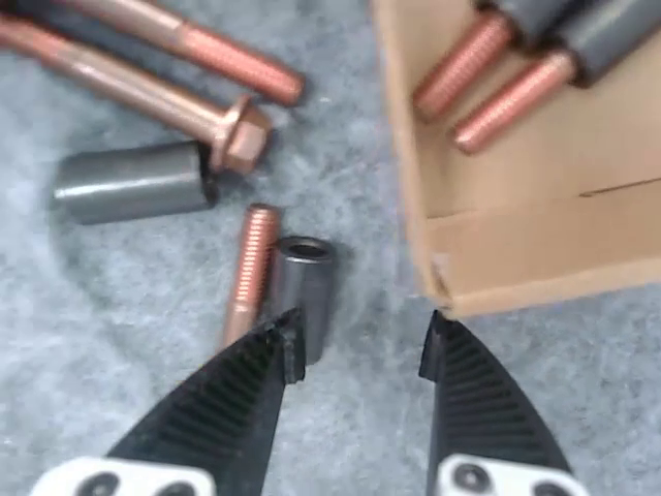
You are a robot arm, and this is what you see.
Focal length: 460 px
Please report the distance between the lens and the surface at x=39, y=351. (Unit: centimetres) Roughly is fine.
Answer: 14 cm
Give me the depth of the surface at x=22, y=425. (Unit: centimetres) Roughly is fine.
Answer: 15 cm
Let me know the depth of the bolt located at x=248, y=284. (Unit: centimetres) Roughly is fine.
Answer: 14 cm
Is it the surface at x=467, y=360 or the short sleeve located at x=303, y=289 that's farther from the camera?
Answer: the short sleeve located at x=303, y=289
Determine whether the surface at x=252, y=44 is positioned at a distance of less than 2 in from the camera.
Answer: no
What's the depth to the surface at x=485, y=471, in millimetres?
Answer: 75 mm
